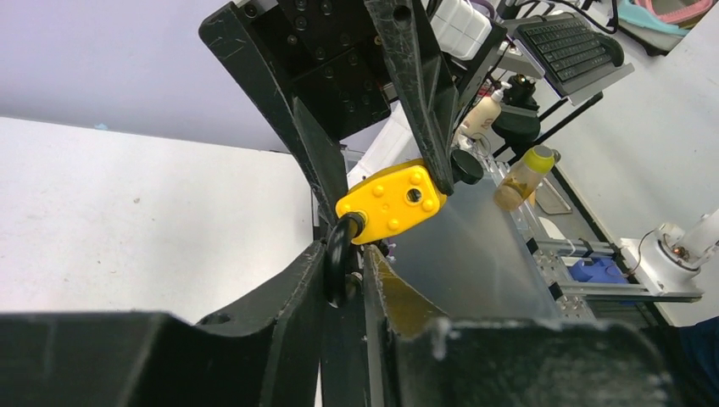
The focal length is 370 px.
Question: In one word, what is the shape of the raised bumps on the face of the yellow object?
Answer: Round

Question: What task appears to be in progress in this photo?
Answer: Two grippers appear to be handling a small object together, possibly to pull it apart or pass it across.

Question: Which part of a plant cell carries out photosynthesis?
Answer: The chloroplast

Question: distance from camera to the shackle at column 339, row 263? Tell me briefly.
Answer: Roughly 5in from the viewpoint.

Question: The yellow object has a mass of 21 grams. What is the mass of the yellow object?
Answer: The yellow object has a mass of 21 grams.

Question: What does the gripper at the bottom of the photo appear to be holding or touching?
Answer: A curved black loop

